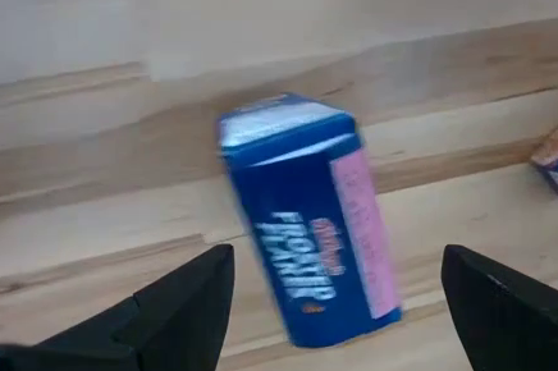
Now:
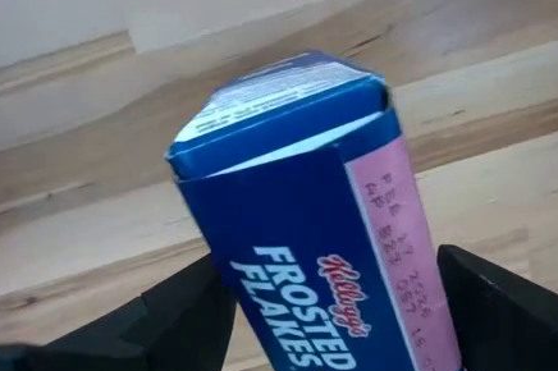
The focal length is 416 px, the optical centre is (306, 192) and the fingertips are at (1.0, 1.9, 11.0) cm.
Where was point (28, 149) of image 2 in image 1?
[40, 149]
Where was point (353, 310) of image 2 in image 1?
[333, 256]
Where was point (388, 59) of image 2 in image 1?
[350, 105]
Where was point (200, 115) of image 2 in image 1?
[233, 132]
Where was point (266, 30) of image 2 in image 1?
[258, 74]
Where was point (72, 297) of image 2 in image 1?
[59, 284]
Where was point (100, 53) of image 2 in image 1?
[113, 77]
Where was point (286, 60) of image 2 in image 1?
[271, 99]
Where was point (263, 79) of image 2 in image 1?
[263, 113]
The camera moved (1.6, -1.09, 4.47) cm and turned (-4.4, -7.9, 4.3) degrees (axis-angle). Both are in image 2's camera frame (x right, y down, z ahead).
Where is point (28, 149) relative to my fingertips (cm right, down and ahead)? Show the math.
In image 1: (40, 149)
Lens distortion: small
Corrected for the turn = (40, 149) rotated by (4.4, 7.9, -4.3) degrees = (109, 138)
Shift in x = 109 − 28 = 81 px
Pixels from centre = 109 − 306 = -197 px
Depth = (focal length × move right − pixels from centre × move ahead) ÷ shift = (416 × 1.6 − (-197) × 4.47) ÷ 81 = (665.6 − (-880.59)) ÷ 81 = 1546.19 ÷ 81 = 19.1 cm
Right of the camera = (x − centre x) × depth ÷ focal length = (28 − 306) × 19.1 ÷ 416 = -12.8 cm
Down from the camera = (y − centre y) × depth ÷ focal length = (149 − 192) × 19.1 ÷ 416 = -2.0 cm
Offset = (right, down, depth) − fingertips = (-12.8, -2.0, 19.1) − (1.0, 1.9, 11.0) = (-13.8, -3.9, 8.1) cm
If I closed now, would that point be between the fingertips? no
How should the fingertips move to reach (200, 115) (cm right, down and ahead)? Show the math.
In image 1: (233, 132)
Lens distortion: small
Corrected for the turn = (233, 132) rotated by (4.4, 7.9, -4.3) degrees = (285, 104)
Shift in x = 285 − 200 = 85 px
Pixels from centre = 285 − 306 = -21 px
Depth = (focal length × move right − pixels from centre × move ahead) ÷ shift = (416 × 1.6 − (-21) × 4.47) ÷ 85 = (665.6 − (-93.87)) ÷ 85 = 759.47 ÷ 85 = 8.9 cm
Right of the camera = (x − centre x) × depth ÷ focal length = (200 − 306) × 8.9 ÷ 416 = -2.3 cm
Down from the camera = (y − centre y) × depth ÷ focal length = (115 − 192) × 8.9 ÷ 416 = -1.6 cm
Offset = (right, down, depth) − fingertips = (-2.3, -1.6, 8.9) − (1.0, 1.9, 11.0) = (-3.3, -3.5, -2.1) cm
If I closed now, would that point be between the fingertips? no
